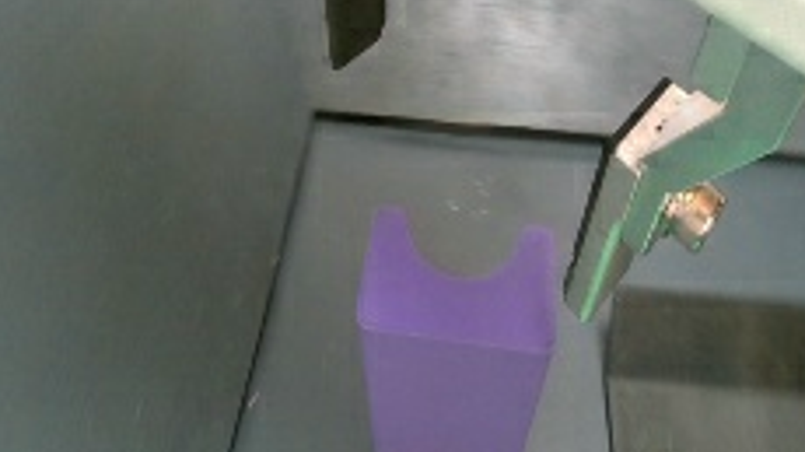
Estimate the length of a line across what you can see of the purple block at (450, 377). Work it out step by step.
Real size ≈ 5.5 cm
Edges: (367, 366), (540, 390)
Apparent size = sqrt((540 - 367)^2 + (390 - 366)^2) = 175 px
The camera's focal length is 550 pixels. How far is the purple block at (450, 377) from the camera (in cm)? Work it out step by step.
Distance = focal length * real size / apparent size = 550 * 5.5 / 175 = 17.3 cm
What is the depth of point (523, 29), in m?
0.395
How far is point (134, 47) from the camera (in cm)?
30.5
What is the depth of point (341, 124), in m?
0.415
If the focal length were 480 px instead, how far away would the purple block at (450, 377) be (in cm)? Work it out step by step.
Distance = focal length * real size / apparent size = 480 * 5.5 / 175 = 15.1 cm
